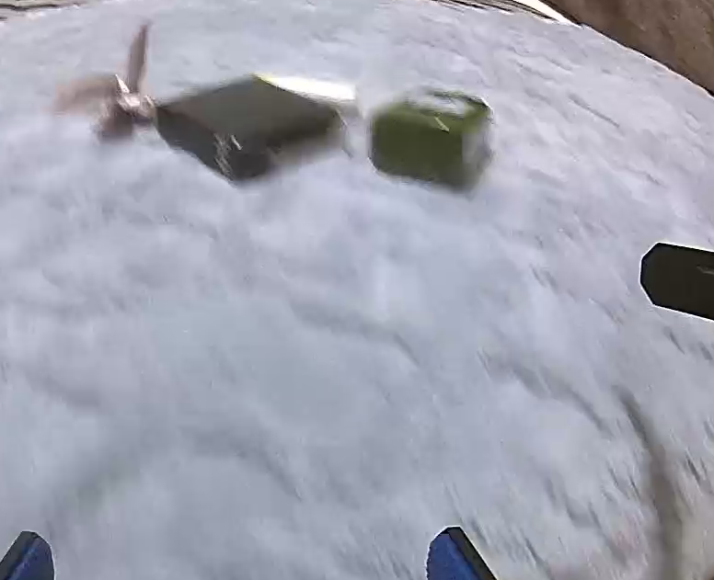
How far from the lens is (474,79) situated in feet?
1.457

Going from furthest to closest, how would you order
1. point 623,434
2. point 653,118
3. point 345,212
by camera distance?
point 653,118 > point 345,212 > point 623,434

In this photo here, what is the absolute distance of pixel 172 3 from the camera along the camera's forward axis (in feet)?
1.878

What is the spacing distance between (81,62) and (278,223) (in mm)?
292

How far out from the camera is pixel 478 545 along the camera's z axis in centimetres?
14.3

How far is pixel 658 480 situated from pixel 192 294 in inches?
6.99

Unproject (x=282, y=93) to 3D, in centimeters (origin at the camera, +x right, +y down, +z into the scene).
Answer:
(-3.8, -11.1, 30.3)

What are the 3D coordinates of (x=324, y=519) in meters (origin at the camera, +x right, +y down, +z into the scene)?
(-0.007, 0.059, 0.138)

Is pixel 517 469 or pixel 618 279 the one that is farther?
pixel 618 279

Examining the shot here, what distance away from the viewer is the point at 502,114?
383mm

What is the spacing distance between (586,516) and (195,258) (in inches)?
6.49

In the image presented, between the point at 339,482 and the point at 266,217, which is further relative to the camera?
the point at 266,217

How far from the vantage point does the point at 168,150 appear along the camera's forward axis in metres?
0.280

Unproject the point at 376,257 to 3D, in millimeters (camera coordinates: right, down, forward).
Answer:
(8, -13, 222)

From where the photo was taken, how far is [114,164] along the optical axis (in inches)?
10.35

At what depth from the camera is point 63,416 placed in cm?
14.4

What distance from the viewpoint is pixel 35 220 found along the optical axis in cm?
21.9

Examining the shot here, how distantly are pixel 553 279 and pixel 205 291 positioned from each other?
13.9 centimetres

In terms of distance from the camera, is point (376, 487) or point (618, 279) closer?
point (376, 487)

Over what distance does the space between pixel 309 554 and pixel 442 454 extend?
0.049 m

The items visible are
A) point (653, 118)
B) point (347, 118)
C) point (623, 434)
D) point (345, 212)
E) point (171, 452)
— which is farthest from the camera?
point (653, 118)

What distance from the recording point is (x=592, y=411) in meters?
0.181

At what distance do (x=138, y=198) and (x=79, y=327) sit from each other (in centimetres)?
8.7
